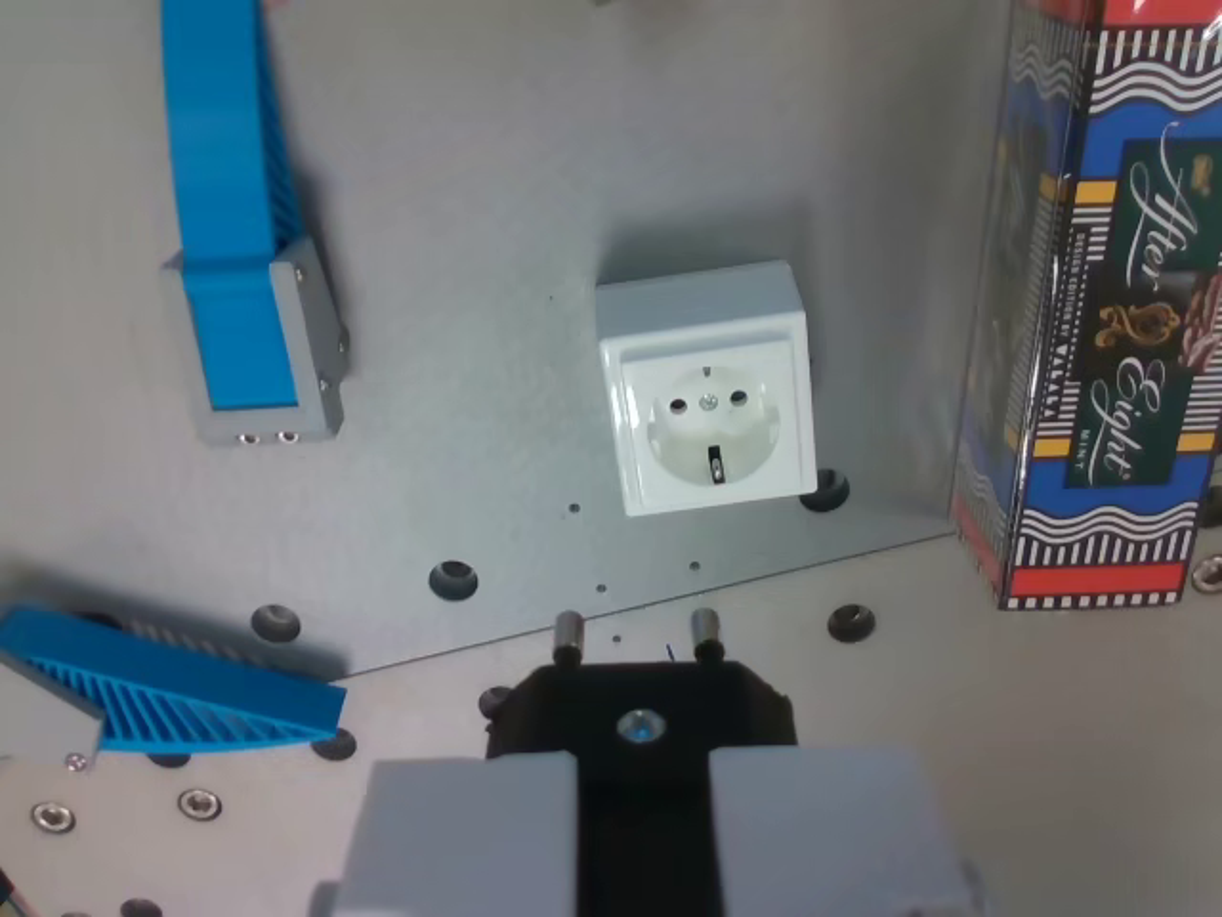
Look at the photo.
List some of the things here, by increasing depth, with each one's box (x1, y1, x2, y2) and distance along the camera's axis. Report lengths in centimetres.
blue plastic ribbed finger: [162, 0, 304, 411]; 33.3 cm
white power socket: [596, 262, 817, 516]; 34.1 cm
blue plastic ribbed finger: [0, 606, 346, 755]; 40.9 cm

